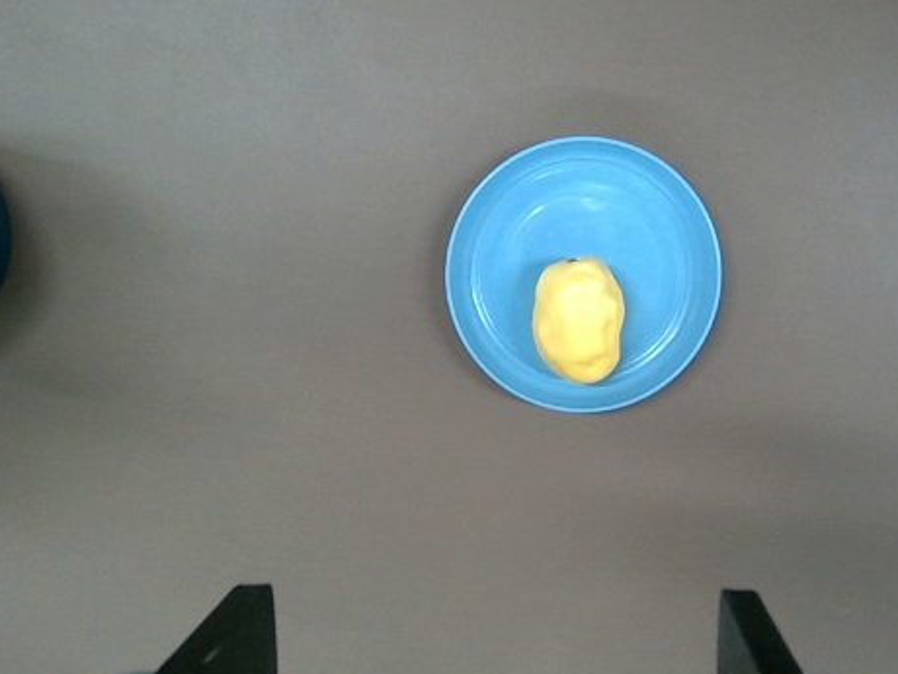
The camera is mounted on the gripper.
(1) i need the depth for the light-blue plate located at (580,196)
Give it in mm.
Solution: 554 mm
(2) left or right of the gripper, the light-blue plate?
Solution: right
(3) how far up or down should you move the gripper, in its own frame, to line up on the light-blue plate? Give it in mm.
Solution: 112 mm up
